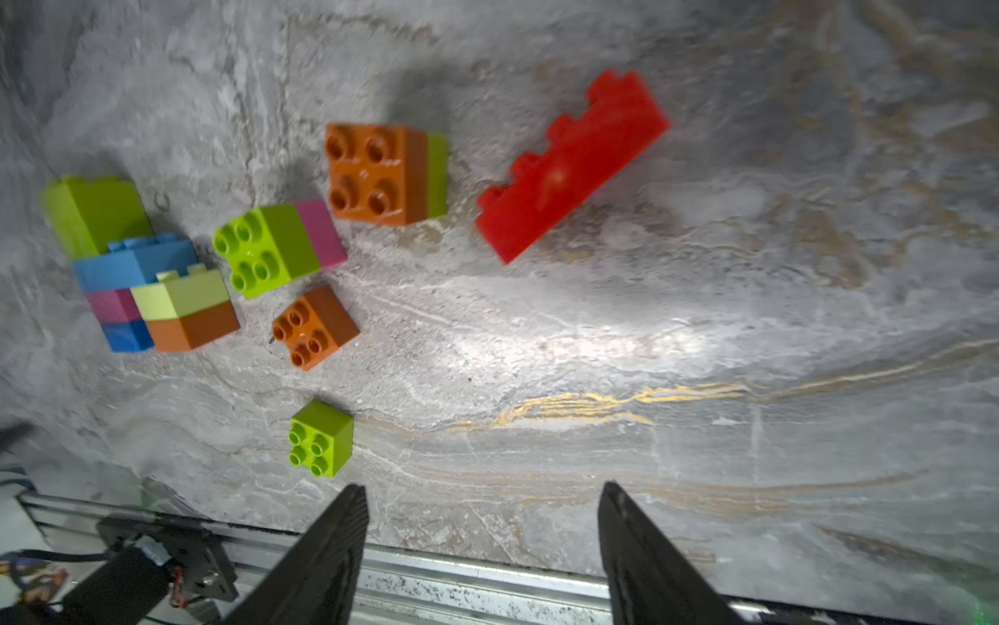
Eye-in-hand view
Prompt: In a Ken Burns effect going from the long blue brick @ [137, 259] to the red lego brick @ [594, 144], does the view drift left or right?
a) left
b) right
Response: b) right

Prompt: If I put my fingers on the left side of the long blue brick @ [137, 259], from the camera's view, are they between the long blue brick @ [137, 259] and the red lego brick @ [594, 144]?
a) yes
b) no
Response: b) no

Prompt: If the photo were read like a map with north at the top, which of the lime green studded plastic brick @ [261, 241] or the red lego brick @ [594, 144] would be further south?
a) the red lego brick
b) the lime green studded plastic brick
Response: b) the lime green studded plastic brick

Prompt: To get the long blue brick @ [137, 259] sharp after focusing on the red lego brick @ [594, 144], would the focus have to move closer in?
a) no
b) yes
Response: a) no

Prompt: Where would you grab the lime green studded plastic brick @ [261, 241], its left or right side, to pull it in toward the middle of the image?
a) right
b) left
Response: a) right

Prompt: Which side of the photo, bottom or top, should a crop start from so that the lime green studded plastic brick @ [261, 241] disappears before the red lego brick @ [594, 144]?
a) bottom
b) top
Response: a) bottom

